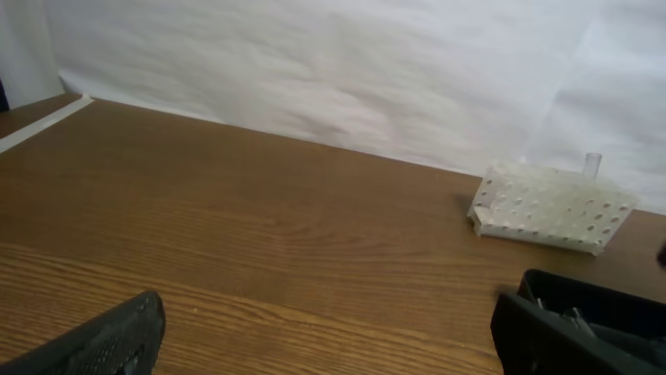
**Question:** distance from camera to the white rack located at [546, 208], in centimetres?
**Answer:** 44.0 centimetres

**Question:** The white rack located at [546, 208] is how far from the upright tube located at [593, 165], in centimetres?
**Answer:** 13.6 centimetres

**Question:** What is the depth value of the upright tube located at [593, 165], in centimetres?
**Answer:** 49.7 centimetres

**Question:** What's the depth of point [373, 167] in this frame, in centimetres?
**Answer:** 59.2 centimetres

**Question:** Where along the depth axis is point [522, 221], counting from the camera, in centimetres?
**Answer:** 45.3 centimetres

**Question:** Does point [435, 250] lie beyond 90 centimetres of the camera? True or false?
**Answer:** false

